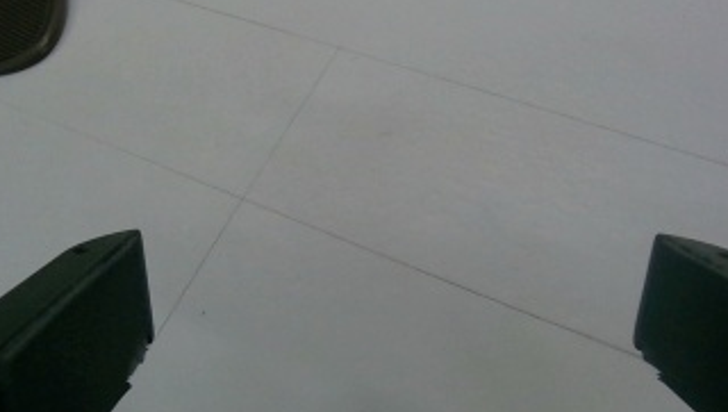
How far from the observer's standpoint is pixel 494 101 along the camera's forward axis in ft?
0.740

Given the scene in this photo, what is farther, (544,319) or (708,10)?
(708,10)

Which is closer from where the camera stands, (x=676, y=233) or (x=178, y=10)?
(x=676, y=233)

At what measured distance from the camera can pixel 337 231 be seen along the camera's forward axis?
0.641ft

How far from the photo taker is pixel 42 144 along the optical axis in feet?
0.717

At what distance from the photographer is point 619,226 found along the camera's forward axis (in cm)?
19.5

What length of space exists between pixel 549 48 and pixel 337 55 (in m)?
0.101

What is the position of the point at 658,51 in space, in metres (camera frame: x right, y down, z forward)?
(0.138, -0.073, 0.239)

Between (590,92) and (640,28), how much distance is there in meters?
0.051

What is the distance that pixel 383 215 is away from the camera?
199 millimetres

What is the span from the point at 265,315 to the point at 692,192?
6.91 inches

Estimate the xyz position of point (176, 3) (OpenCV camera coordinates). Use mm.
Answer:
(-100, -107, 262)

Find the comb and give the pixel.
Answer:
[10, 10]

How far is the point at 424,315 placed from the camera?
7.03 inches

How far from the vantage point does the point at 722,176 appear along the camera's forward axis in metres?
0.206

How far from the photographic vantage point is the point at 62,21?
0.254 m

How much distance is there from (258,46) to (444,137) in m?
0.104

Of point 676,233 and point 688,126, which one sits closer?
point 676,233
